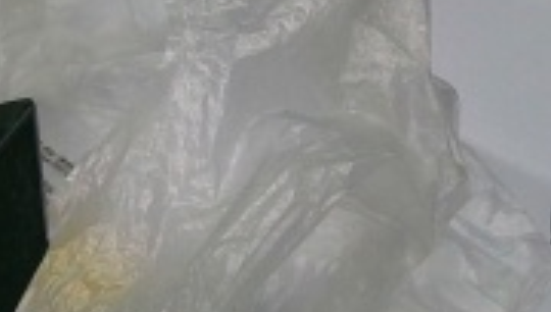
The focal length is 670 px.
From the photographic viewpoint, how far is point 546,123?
1.048 feet

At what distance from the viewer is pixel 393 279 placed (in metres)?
0.242

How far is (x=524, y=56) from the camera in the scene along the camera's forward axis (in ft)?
1.175

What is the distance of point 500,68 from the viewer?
350 millimetres

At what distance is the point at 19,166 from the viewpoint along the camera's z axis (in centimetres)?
8.6

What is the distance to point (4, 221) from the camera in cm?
8.3
